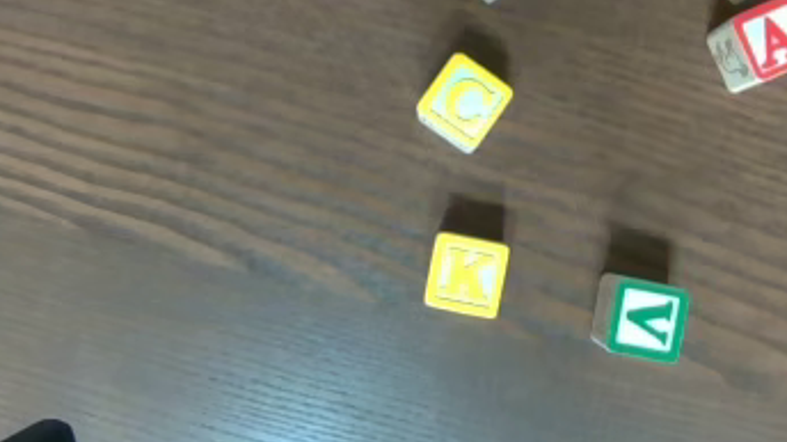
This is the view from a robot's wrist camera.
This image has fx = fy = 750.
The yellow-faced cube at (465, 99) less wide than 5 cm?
Yes
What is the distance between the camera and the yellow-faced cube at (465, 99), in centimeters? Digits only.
30.4
